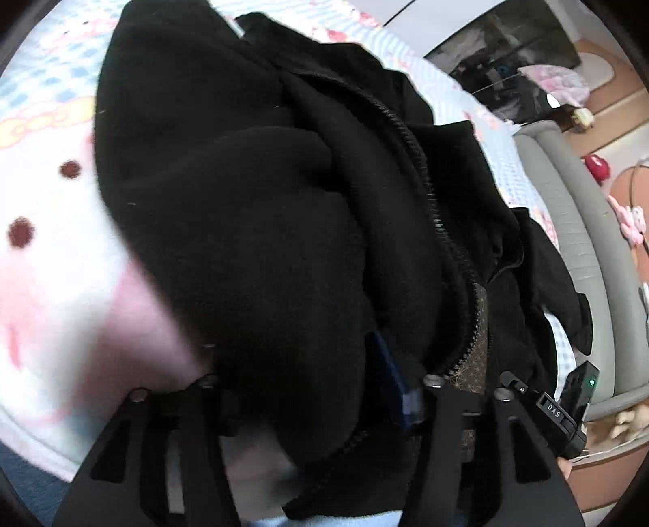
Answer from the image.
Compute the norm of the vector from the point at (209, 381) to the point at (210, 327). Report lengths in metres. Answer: about 0.019 m
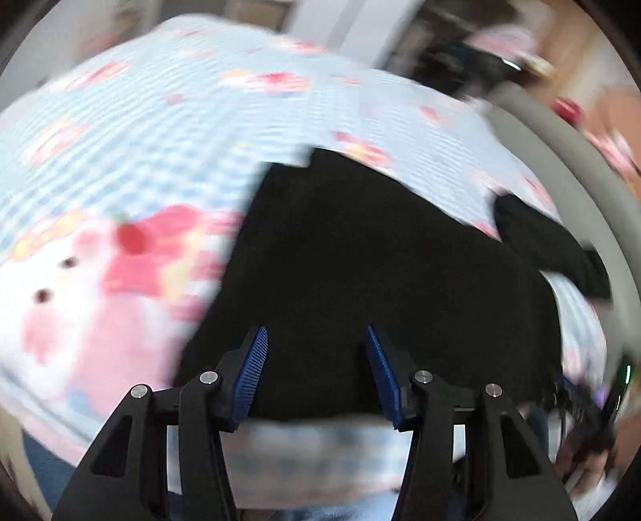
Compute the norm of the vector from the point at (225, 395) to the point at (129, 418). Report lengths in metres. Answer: about 0.035 m
